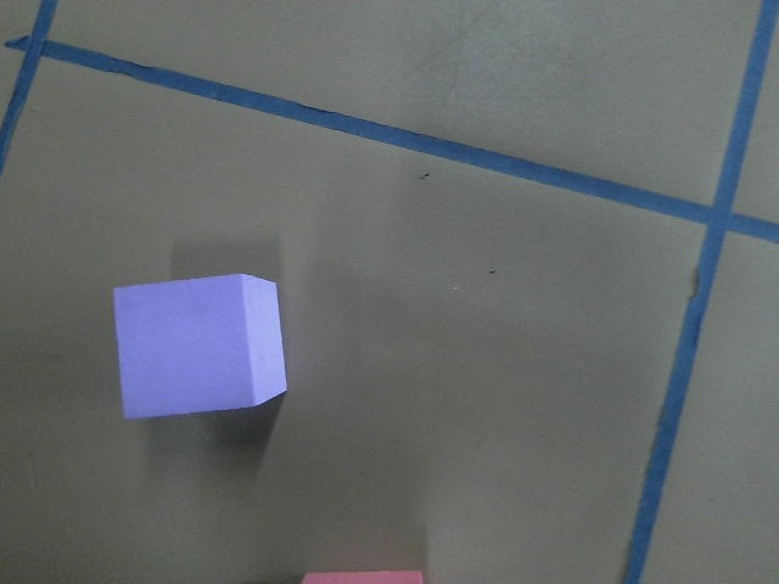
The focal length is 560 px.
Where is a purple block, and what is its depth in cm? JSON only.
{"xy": [199, 340], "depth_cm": 25.0}
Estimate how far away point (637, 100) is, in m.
0.308
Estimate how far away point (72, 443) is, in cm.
31.1
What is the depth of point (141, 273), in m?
0.316
